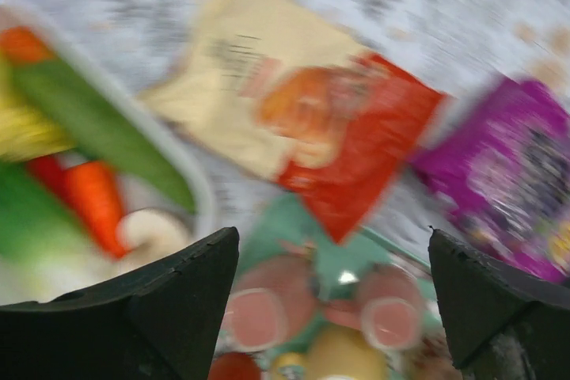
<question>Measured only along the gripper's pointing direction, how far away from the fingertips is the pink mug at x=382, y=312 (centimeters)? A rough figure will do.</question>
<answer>2 cm</answer>
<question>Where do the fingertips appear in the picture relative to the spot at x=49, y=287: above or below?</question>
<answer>Above</answer>
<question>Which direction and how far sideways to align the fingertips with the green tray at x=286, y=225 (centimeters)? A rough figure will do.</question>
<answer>Left by 5 cm</answer>
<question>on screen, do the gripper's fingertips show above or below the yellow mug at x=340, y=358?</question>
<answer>Above</answer>
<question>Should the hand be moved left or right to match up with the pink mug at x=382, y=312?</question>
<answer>Right</answer>
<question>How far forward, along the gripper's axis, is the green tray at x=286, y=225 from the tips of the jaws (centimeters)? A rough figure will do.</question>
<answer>13 cm</answer>
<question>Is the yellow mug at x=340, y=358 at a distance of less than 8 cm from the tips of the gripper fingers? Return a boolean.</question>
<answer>False</answer>
